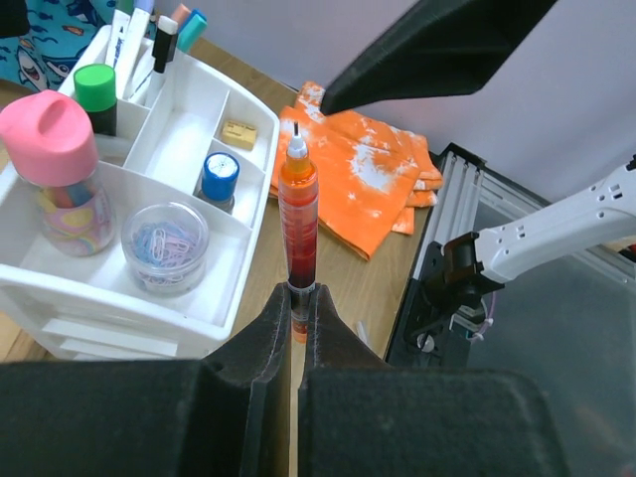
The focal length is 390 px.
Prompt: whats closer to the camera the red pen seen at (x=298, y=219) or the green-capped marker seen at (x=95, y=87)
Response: red pen

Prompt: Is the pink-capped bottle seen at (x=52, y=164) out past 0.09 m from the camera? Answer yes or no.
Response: Yes.

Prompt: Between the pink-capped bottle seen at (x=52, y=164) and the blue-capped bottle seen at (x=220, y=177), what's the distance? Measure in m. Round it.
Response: 0.11

